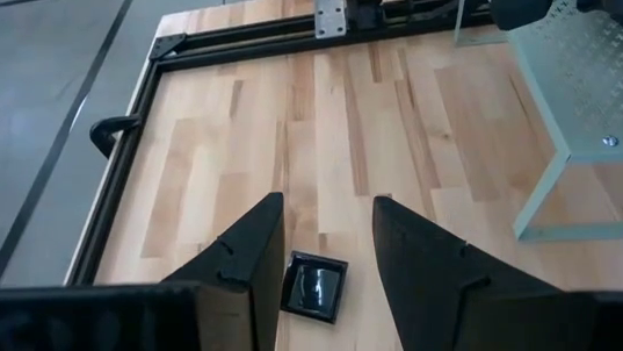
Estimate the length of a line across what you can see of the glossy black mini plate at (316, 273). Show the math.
Actual span ≈ 6.0 cm
Edge pixels: (306, 316), (319, 256)
Span in the image = √((319 − 306)² + (316 − 256)²) = 61 px
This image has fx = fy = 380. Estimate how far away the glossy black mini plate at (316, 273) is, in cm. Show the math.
Depth = focal length × actual span / span in the image = 380 × 6.0 / 61 = 37.4 cm
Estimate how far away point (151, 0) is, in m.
2.650
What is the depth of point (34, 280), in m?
1.456
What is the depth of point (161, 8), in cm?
255.0
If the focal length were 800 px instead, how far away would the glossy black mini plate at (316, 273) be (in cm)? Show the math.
Depth = focal length × actual span / span in the image = 800 × 6.0 / 61 = 78.7 cm
